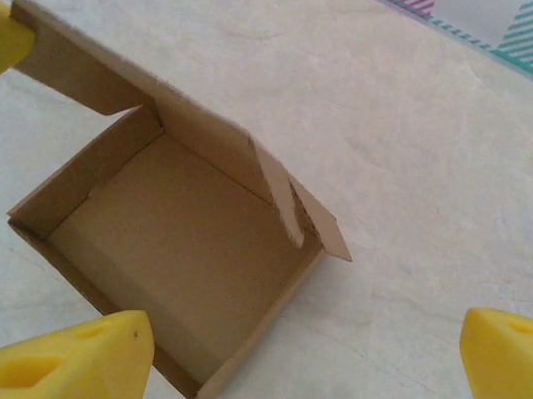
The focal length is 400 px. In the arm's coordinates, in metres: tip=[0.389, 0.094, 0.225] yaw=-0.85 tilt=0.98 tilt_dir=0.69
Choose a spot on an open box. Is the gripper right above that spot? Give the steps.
Open box: pixel (174, 241)
Going straight down, the gripper lands at: (293, 383)
Offset right in the picture ≈ -0.097 m
Offset up in the picture ≈ 0.104 m
Picture right, in the arm's axes = (cos(yaw), sin(yaw)) = (cos(-0.85), sin(-0.85)) = (0.660, -0.751)
Picture up, in the arm's axes = (-sin(yaw), cos(yaw)) = (0.751, 0.660)
Move = offset right * picture right + offset up * picture up = -0.097 * (0.660, -0.751) + 0.104 * (0.751, 0.660) = (0.014, 0.141) m
Goal = tip + move = (0.389, 0.094) + (0.014, 0.141) = (0.403, 0.235) m
Distance to move = sqrt(0.014^2 + 0.141^2) = 0.142 m
Lined up (within 0.02 m)? 0.142 >= 0.02, so no
